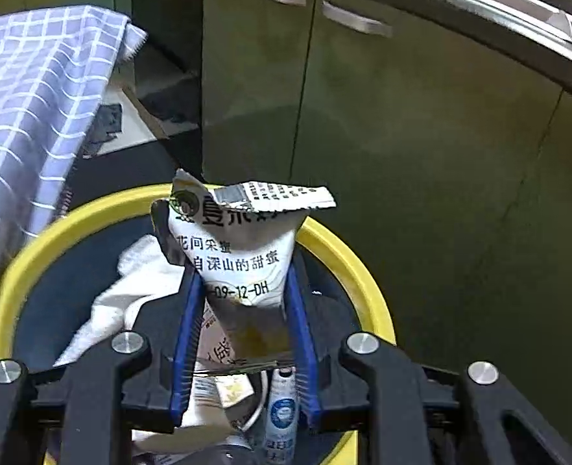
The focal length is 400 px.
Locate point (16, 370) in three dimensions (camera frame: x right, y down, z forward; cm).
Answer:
(-5.3, 3.1, 6.5)

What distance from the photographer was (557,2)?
0.632 metres

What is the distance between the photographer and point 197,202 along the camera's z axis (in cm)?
11.7

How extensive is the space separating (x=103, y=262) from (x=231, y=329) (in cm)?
18.8

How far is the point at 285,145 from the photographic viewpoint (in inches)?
30.55

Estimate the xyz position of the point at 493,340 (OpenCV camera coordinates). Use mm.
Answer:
(303, 166, 514)

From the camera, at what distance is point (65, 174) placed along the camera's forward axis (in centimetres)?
27.7

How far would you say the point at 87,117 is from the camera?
317mm

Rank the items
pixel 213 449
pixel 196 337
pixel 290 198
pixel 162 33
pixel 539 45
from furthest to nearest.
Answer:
pixel 162 33 → pixel 539 45 → pixel 213 449 → pixel 290 198 → pixel 196 337

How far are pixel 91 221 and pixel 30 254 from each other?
0.051 m

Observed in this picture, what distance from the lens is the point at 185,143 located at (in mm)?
1454

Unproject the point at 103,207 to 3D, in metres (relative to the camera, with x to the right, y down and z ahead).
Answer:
(-0.125, -0.015, 0.256)

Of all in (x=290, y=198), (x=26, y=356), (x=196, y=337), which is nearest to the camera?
(x=196, y=337)

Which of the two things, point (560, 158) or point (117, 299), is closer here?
point (117, 299)

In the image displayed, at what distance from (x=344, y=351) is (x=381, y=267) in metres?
0.610

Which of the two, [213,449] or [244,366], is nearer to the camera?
[244,366]

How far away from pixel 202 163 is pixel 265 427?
1026 millimetres

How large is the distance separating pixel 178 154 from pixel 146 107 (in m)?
0.407

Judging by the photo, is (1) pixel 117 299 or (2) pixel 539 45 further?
(2) pixel 539 45

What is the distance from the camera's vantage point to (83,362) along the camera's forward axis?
0.072 meters

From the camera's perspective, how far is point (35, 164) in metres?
0.256

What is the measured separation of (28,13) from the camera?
0.373 metres

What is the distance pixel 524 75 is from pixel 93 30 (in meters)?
0.491
